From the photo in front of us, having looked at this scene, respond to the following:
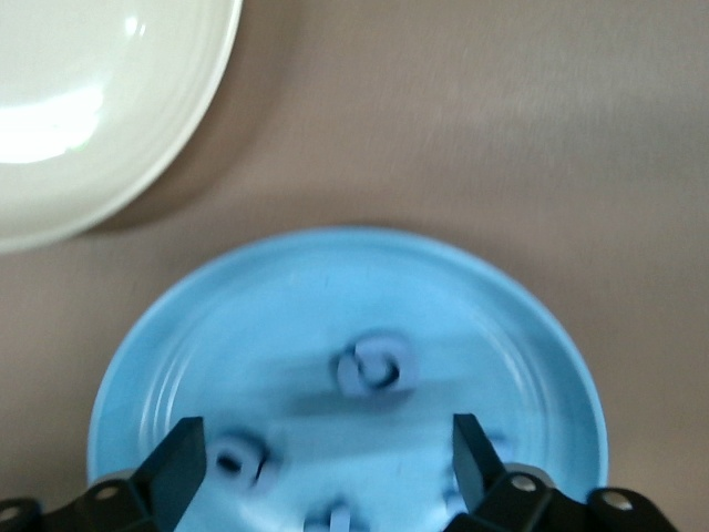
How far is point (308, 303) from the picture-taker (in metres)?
0.171

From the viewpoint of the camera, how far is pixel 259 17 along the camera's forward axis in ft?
0.513

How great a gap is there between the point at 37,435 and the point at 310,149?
178mm

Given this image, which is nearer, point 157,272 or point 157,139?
point 157,139

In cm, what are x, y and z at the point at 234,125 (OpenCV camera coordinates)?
(-4.7, -5.5, 16.4)

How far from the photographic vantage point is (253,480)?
18.3cm

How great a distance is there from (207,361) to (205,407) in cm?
2.1

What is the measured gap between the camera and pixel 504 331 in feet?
0.553

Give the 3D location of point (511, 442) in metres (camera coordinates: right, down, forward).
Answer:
(0.066, 0.075, 0.182)

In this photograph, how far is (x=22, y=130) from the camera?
0.160m

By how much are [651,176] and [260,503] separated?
21.4cm

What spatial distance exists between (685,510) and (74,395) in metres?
0.284

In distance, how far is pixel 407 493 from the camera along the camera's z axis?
0.623 ft

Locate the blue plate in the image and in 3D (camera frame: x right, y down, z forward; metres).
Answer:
(222, 334), at (-0.054, 0.027, 0.173)

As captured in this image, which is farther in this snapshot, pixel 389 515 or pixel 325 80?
pixel 389 515

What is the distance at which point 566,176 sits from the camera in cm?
16.7

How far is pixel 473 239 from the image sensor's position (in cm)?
17.3
